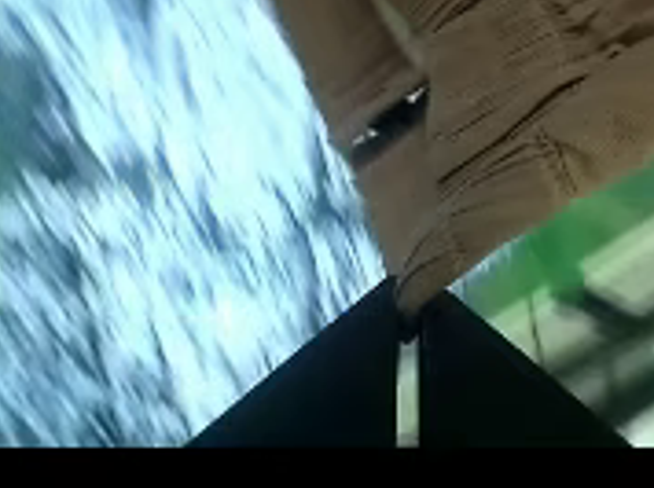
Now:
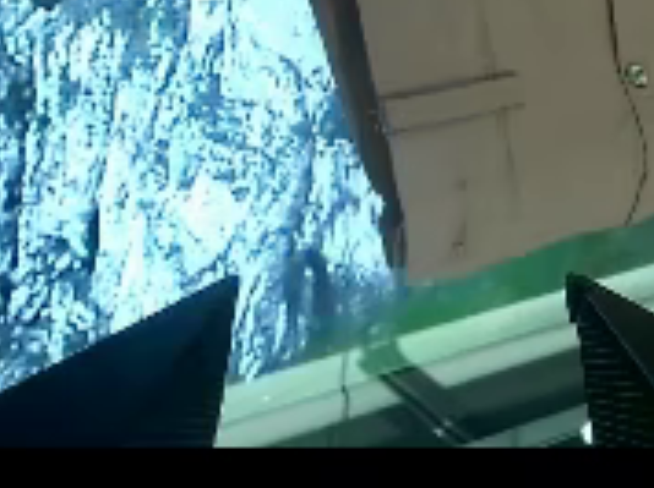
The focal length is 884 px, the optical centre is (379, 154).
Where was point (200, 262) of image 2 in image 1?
[276, 342]
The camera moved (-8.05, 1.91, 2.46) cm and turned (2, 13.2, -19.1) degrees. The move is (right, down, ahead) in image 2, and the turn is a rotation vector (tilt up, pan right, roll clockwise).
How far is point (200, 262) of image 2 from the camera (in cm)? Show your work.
Match in image 1: (276, 342)
Lens distortion: small
With the camera's turn undone = (276, 342) rotated by (-2, -13.2, 19.1) degrees = (-5, 304)
Disparity in x = -5 - 200 = -205 px
Pixels from centre = -5 - 379 = -384 px
Depth = (focal length * move right - pixels from centre * move ahead) / disparity = (884 * (-8.05) - (-384) * 2.46) / (-205) = (-7116.2 - (-944.64)) / (-205) = -6171.56 / (-205) = 30.1 cm
